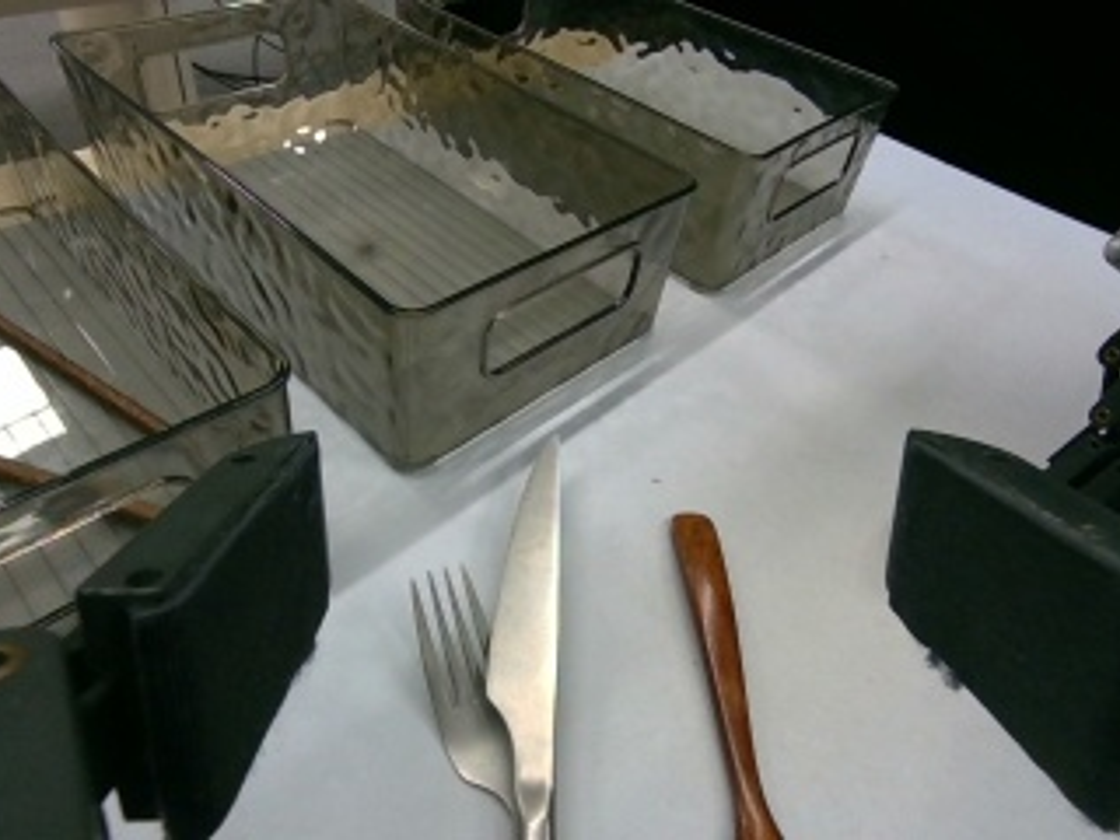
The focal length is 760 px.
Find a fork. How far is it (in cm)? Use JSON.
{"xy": [474, 733], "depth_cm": 21.7}
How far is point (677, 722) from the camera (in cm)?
23.0
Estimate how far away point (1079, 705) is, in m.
0.067
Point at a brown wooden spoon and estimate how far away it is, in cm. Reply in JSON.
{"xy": [694, 537], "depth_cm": 26.9}
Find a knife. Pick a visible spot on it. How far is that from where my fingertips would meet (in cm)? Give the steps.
Where the fingertips would meet: pixel (613, 471), depth ≈ 11.4 cm
Knife: pixel (526, 621), depth ≈ 23.1 cm
Ahead = object depth - fingertip depth = 23.1 - 11.4 = 11.7 cm
Right of the fingertips ≈ -1.6 cm
Down from the fingertips ≈ 5.3 cm
Straight-line distance = √(ahead² + right² + down²) = √(11.7² + (-1.6)² + 5.3²) = 12.9 cm
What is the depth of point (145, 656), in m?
0.062
